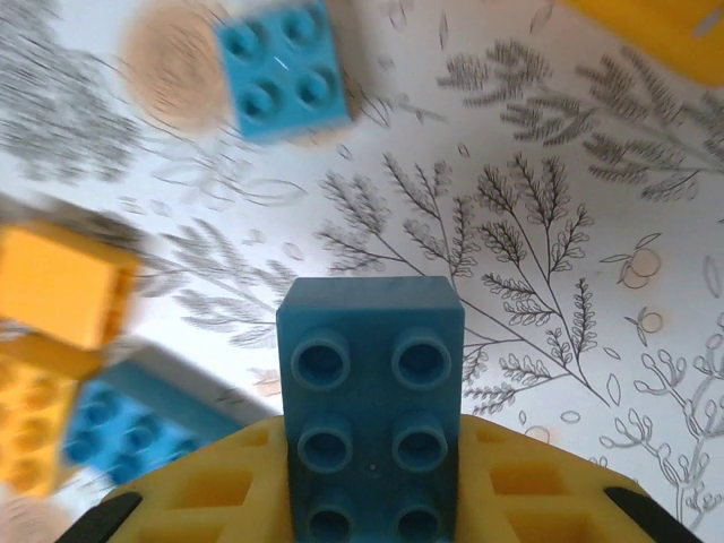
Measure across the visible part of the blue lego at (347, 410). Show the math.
Actual size ≈ 3.1 cm
Edge pixels: (284, 410), (459, 410)
Size in the image = 459 − 284 = 175 px
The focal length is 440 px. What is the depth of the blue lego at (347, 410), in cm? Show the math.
Depth = focal length × actual size / size in the image = 440 × 3.1 / 175 = 7.8 cm
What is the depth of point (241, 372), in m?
0.16
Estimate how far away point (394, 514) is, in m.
0.08
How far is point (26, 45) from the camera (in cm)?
14.4
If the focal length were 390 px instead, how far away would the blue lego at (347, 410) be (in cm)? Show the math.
Depth = focal length × actual size / size in the image = 390 × 3.1 / 175 = 6.9 cm
